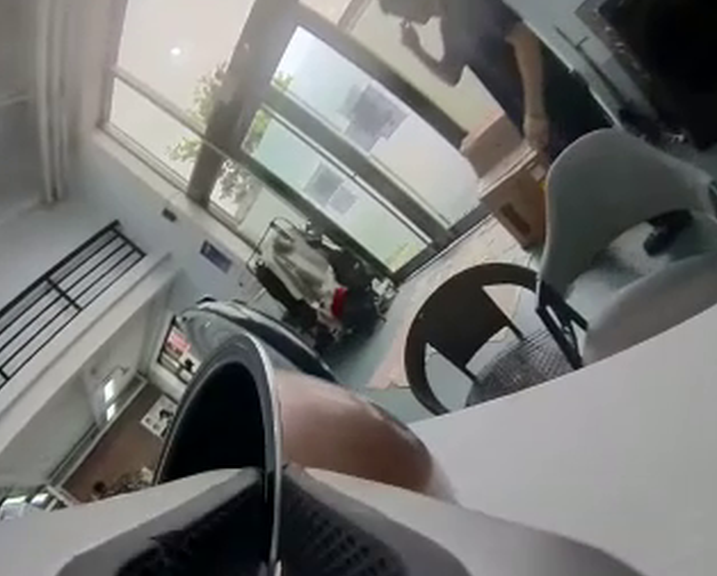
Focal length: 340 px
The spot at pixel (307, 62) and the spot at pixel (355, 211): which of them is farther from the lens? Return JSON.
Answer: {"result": "spot at pixel (355, 211)"}
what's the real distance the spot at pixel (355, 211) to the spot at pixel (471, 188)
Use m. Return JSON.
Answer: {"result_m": 1.46}
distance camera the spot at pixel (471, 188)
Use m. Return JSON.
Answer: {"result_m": 3.81}
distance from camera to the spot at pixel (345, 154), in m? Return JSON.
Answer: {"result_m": 4.03}
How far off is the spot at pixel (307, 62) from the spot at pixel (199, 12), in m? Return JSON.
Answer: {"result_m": 1.57}
